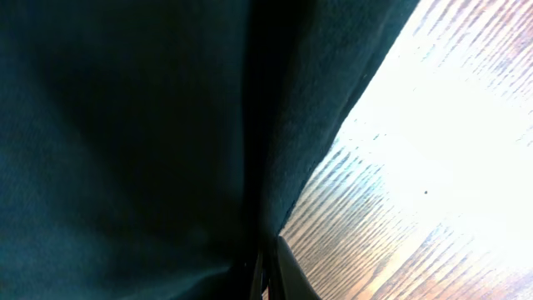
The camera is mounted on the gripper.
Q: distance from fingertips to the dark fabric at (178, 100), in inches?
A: About 2.3 inches.
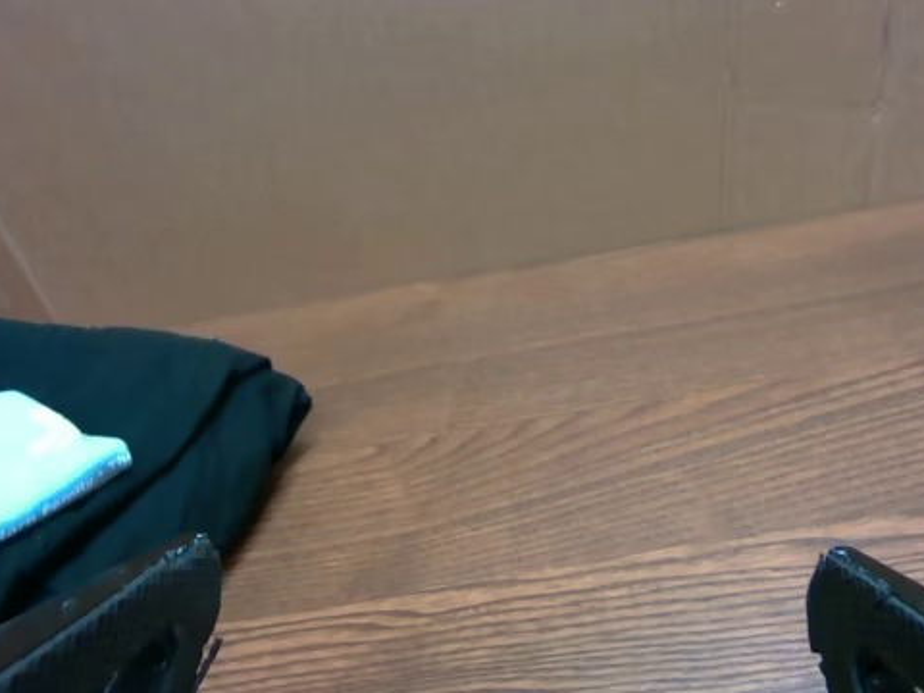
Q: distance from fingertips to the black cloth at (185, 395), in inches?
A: About 12.3 inches.
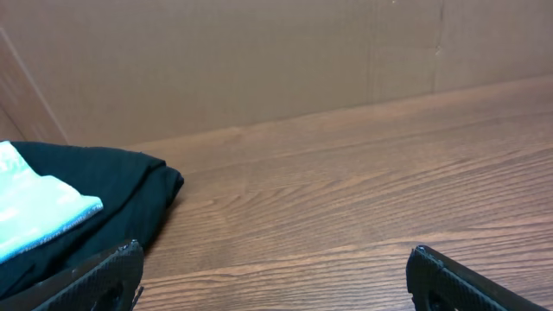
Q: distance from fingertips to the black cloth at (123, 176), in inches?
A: About 12.5 inches.
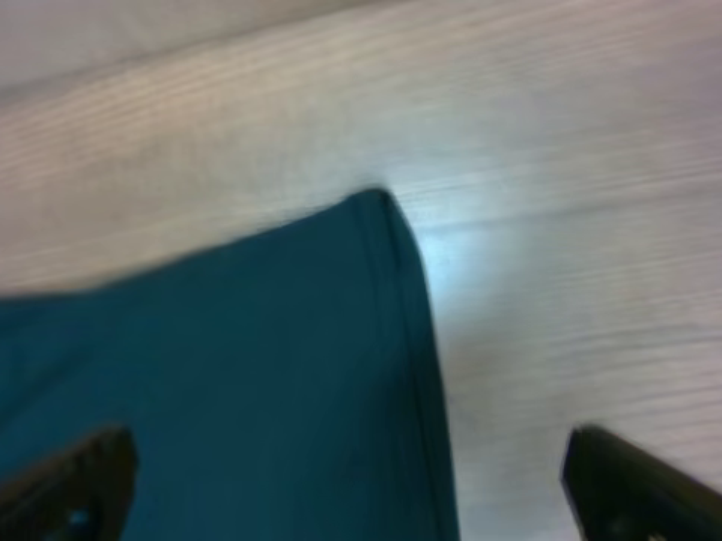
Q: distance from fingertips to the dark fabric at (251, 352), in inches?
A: About 10.3 inches.
